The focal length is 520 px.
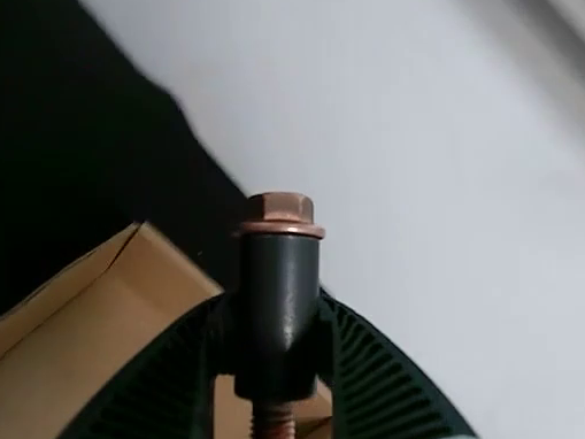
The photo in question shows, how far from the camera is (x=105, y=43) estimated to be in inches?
15.25

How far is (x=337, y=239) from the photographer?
0.373 metres

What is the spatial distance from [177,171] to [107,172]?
5.4 cm

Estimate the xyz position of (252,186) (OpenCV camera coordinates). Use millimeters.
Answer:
(-30, -24, 386)

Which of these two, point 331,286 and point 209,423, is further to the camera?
point 331,286

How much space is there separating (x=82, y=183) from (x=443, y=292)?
242 mm

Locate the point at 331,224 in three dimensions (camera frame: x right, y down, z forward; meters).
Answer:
(0.028, 0.004, 0.370)

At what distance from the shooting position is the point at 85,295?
0.924 feet

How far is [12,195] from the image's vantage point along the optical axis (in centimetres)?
29.1

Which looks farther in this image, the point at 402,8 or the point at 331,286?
the point at 331,286

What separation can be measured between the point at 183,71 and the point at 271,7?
86mm

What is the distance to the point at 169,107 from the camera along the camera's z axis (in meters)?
0.389

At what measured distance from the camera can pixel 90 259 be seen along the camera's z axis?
0.815 ft

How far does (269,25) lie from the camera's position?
1.088 feet

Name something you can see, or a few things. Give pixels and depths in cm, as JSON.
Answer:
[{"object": "copper bolt", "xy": [278, 209], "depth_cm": 11.9}, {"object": "black sleeve", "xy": [276, 292], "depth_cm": 11.5}]

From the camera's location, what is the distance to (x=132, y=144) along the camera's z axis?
367 mm

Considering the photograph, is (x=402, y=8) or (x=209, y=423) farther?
(x=402, y=8)

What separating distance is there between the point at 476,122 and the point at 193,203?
19.5cm
